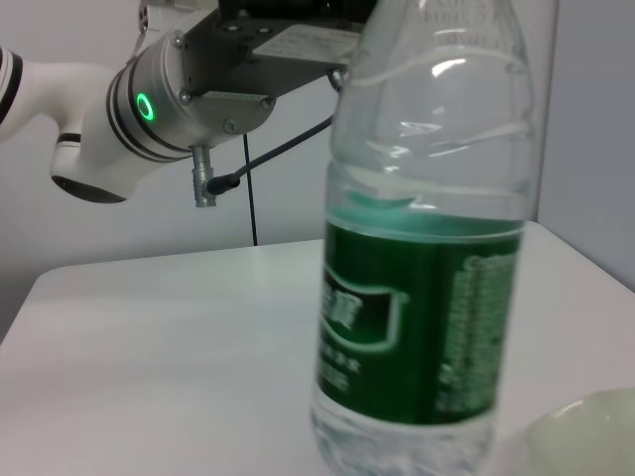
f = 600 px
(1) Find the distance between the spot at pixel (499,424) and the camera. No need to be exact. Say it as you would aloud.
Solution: Four hundred twenty-four millimetres
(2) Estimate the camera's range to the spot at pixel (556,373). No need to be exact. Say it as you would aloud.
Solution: Four hundred seventy-six millimetres
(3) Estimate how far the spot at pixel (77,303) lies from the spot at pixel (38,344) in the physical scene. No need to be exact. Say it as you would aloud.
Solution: Seventy-one millimetres
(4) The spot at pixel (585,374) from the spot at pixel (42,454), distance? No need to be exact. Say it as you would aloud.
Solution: Four hundred one millimetres
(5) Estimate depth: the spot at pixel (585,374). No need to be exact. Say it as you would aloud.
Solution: Four hundred seventy-four millimetres
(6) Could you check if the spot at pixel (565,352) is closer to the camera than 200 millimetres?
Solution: No
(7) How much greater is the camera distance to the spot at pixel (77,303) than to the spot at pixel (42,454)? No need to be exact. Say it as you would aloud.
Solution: One hundred eighty-nine millimetres
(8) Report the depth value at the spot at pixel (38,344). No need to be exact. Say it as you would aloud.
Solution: Five hundred thirty-three millimetres
